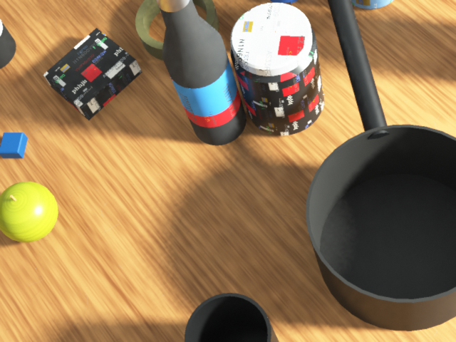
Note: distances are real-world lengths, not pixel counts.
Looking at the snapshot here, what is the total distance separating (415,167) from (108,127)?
0.343 m

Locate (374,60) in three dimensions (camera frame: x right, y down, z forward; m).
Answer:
(0.162, -0.121, 0.889)

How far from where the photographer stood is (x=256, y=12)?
78.5 cm

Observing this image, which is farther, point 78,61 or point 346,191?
point 78,61

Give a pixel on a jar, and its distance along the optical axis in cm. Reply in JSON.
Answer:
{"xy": [278, 68], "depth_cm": 75.5}

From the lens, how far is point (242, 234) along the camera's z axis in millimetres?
823

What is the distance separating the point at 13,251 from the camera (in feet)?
2.828

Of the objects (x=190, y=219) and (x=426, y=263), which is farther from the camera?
(x=190, y=219)

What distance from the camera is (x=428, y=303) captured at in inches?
26.36

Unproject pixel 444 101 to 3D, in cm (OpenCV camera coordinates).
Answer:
(22.9, -7.3, 85.0)

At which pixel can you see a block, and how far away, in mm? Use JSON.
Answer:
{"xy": [13, 145], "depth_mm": 905}

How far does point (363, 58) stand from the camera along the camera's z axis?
76.6 cm

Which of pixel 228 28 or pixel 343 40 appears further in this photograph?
pixel 228 28

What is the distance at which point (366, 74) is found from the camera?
29.95 inches

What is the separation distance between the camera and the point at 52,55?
0.974 metres

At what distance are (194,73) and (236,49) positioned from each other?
0.050 metres

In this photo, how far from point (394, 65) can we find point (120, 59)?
1.009 feet

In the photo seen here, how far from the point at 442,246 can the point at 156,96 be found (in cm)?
35.9

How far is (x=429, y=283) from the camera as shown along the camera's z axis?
76.2 centimetres
